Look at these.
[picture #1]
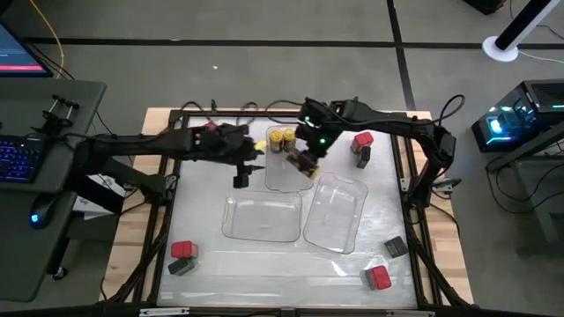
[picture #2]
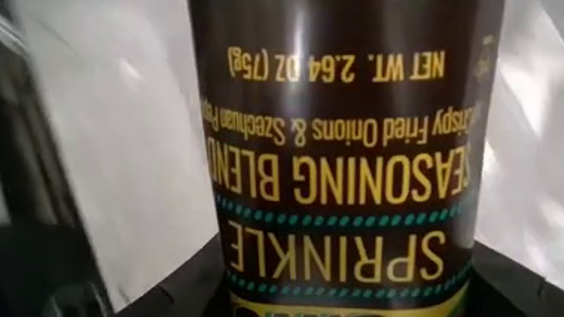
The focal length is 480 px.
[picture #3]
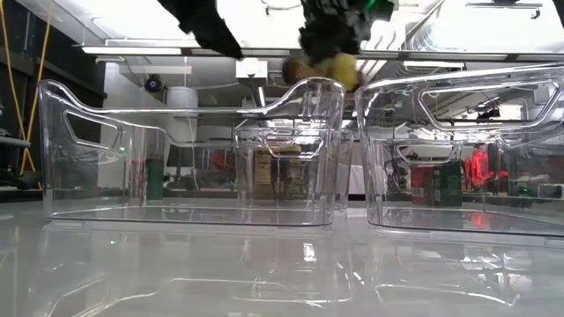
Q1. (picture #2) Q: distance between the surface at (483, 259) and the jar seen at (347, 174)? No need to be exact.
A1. 34 mm

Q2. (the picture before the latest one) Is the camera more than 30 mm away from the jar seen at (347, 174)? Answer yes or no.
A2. yes

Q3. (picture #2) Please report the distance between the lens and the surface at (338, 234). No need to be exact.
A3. 69 mm

